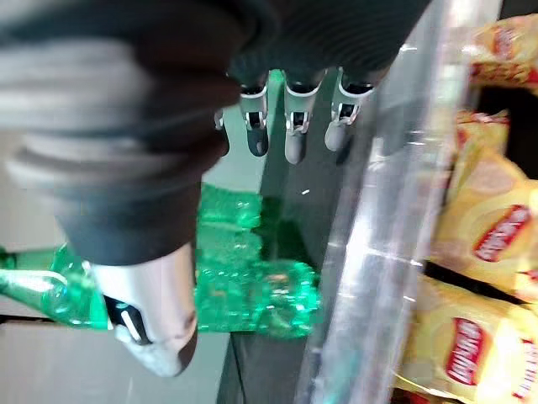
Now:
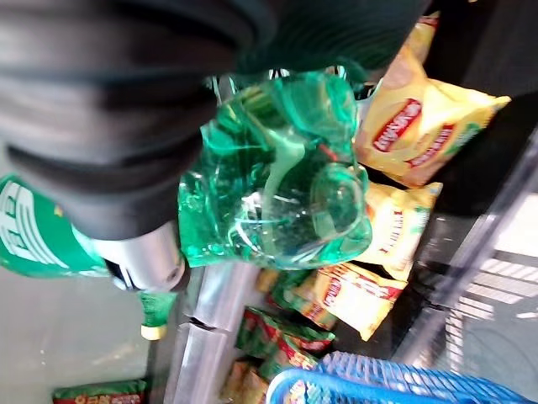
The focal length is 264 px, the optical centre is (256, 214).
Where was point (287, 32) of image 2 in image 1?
on the gripper
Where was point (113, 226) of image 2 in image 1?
on the gripper
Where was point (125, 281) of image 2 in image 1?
on the gripper
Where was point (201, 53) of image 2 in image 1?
on the gripper
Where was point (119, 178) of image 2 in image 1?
on the gripper
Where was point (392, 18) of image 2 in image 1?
on the gripper
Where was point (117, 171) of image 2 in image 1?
on the gripper
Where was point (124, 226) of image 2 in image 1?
on the gripper
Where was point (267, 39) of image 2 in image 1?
on the gripper
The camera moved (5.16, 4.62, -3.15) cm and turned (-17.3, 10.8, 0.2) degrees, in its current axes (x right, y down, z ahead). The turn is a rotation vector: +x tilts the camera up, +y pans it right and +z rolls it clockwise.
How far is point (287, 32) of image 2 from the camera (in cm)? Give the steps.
In image 1: it moves with the camera, so can't triangulate
Depth ~ 7.1 cm
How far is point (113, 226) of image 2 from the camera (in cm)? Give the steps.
In image 1: it moves with the camera, so can't triangulate
Depth ~ 7.2 cm
